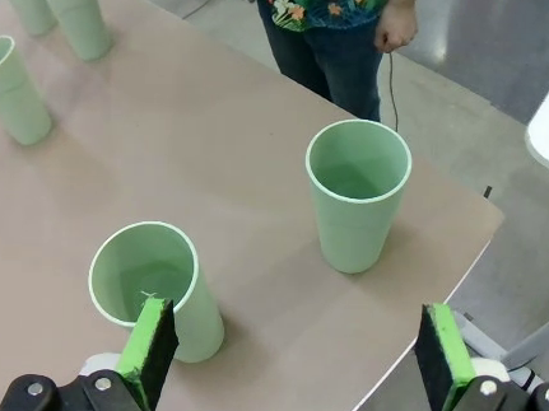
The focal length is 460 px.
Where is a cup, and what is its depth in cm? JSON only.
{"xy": [358, 160], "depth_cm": 42.4}
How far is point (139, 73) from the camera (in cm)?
72.6
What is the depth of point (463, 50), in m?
2.06
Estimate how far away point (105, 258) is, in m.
0.35
